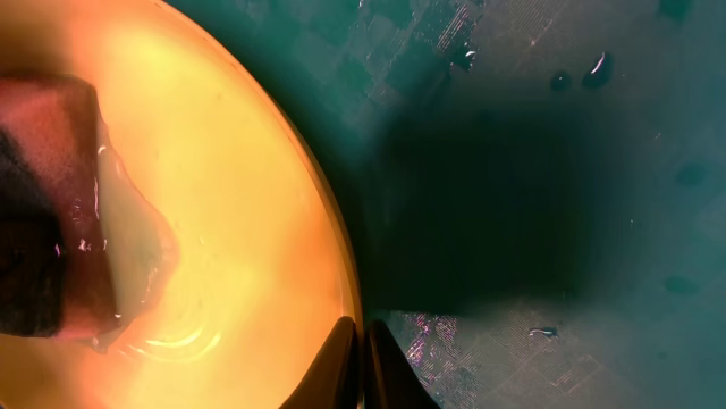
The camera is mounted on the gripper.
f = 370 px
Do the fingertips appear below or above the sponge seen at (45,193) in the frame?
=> below
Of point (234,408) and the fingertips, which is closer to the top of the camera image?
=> the fingertips
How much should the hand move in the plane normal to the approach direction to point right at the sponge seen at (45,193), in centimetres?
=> left 11; up 2
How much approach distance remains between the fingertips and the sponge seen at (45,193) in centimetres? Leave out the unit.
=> 5
